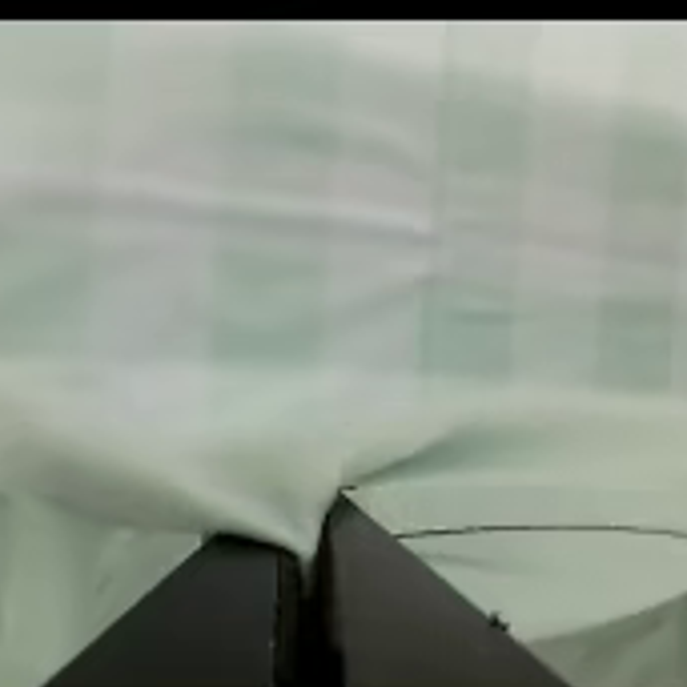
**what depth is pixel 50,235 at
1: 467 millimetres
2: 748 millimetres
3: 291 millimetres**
3

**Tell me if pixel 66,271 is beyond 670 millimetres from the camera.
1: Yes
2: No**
2

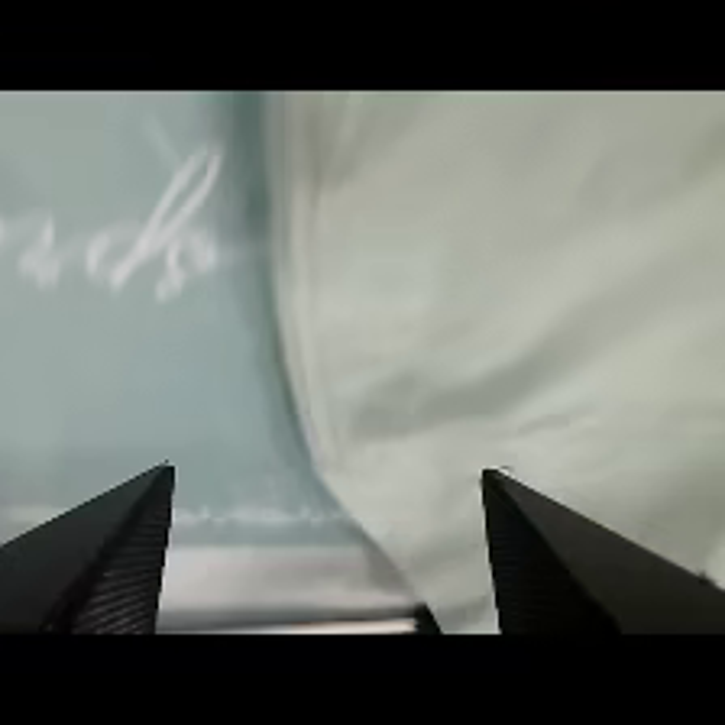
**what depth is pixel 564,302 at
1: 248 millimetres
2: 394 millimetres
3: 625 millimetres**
1

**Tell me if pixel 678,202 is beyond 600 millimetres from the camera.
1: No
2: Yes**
1

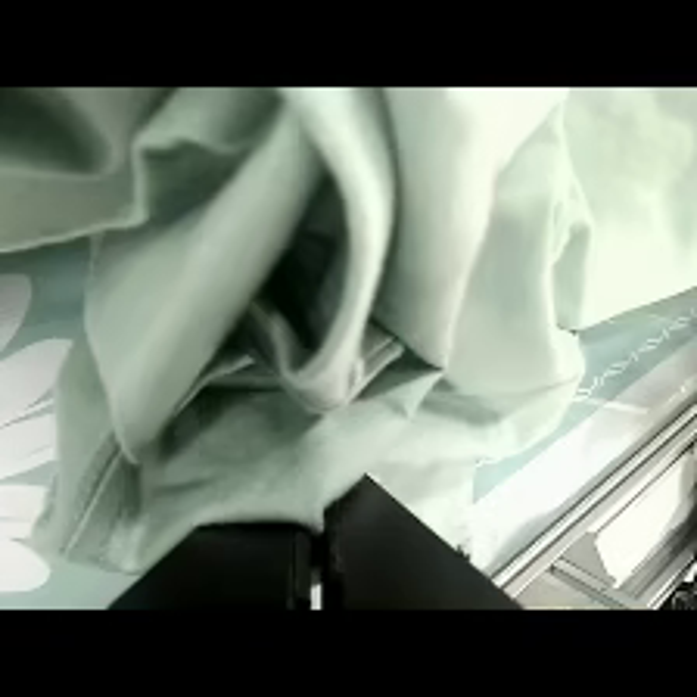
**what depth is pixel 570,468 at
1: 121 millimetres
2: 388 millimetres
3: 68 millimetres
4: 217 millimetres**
2

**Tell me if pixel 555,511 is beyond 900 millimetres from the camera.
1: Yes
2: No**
2

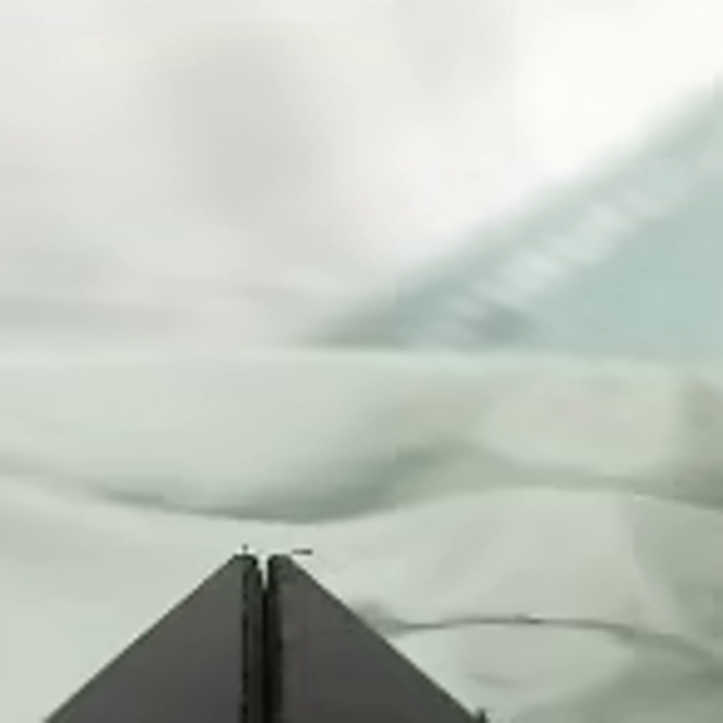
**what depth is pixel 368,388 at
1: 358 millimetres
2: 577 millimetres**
1

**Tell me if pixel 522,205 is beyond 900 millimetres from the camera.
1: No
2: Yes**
1

